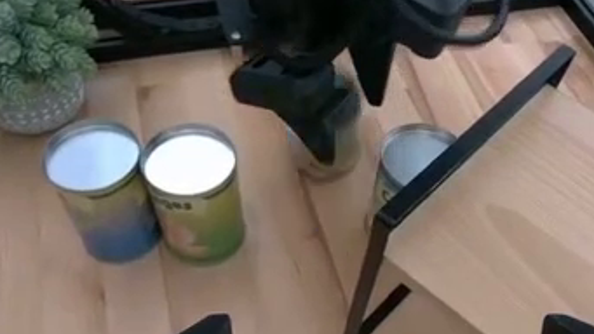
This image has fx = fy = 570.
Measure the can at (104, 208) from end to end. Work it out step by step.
Physical size ≈ 11.3 cm
Opposite edges: (83, 120), (117, 262)
Size in pixels = √((117 - 83)² + (262 - 120)²) = 146 px
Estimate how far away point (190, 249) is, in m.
0.45
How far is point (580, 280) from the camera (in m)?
0.32
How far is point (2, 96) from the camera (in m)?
0.45
